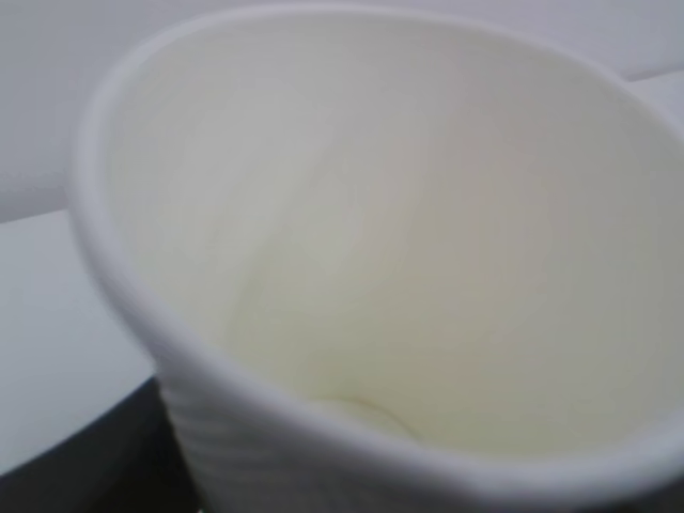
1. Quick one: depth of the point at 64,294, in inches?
The depth is 9.5 inches.
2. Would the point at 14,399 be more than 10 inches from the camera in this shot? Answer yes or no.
no
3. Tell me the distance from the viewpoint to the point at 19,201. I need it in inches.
11.5 inches from the camera.
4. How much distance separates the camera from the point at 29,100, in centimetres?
Roughly 26.4 centimetres from the viewpoint.
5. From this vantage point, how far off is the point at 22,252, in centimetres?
I'd say 26.1 centimetres.
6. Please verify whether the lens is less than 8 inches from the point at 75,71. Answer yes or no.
no
